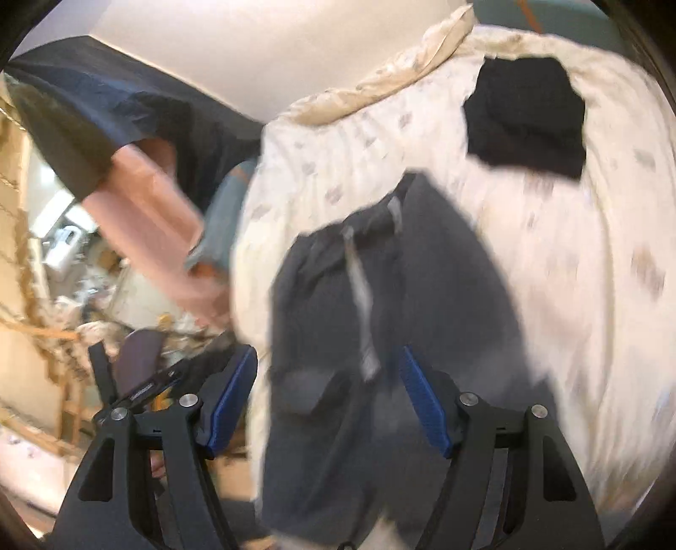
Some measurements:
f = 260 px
Operator: How far away from the viewer does the spot at pixel 312,151 sit in inches? A rough figure will do.
Robot: approximately 34 inches
Operator: Compare the spot at pixel 190,387 with the spot at pixel 487,246: which one is closer to the camera?
Robot: the spot at pixel 487,246
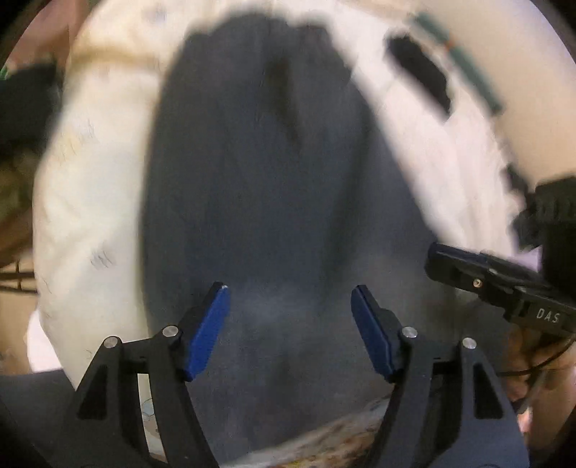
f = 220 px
Operator: How far away from the viewer does the spot at pixel 270,81 sit in inches? A rough figure will do.
Robot: approximately 7 inches
Operator: Compare the spot at pixel 279,114 with the spot at pixel 379,243: which one is closer to the camera?
Robot: the spot at pixel 279,114
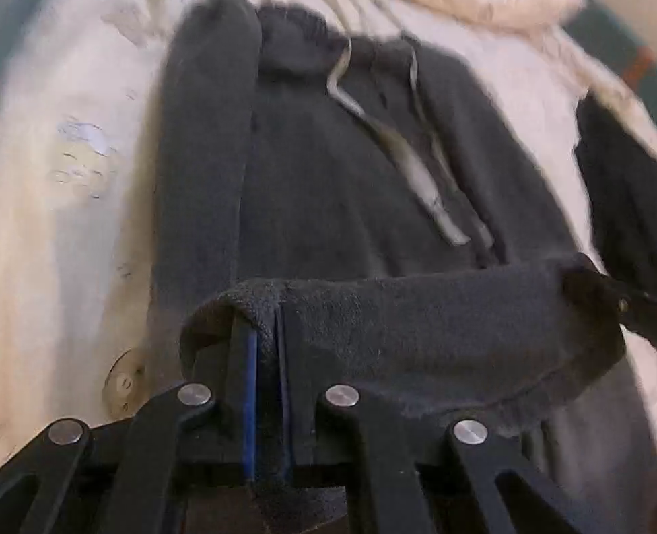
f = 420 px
Operator: How far away from the viewer does the spot at pixel 91,108 sit in inches? A rough figure will do.
Robot: approximately 8 inches
Operator: Compare the spot at pixel 21,411 with the spot at pixel 377,227: which one is closer to the camera?
Robot: the spot at pixel 21,411
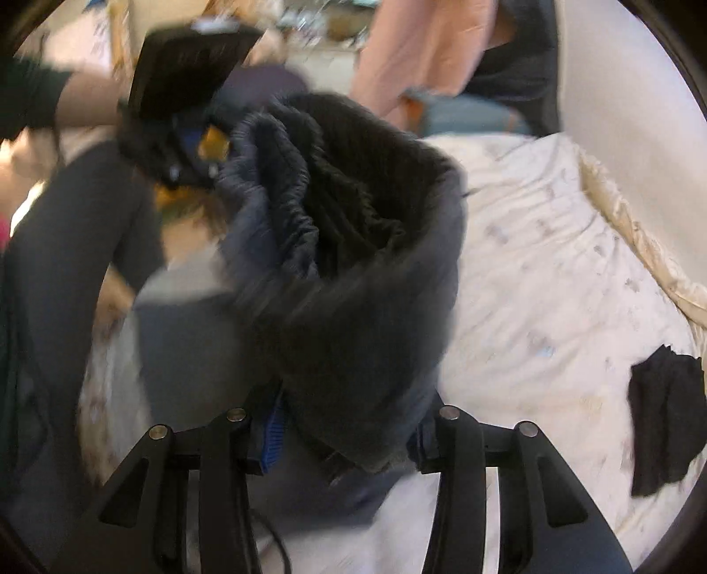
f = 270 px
Operator: How far away from the viewer does the spot at pixel 557,244 sit in inches? A rough figure will do.
Robot: approximately 18 inches
Operator: Compare the spot at pixel 510,228 with the spot at pixel 548,281: which one is closer to the camera?
Robot: the spot at pixel 548,281
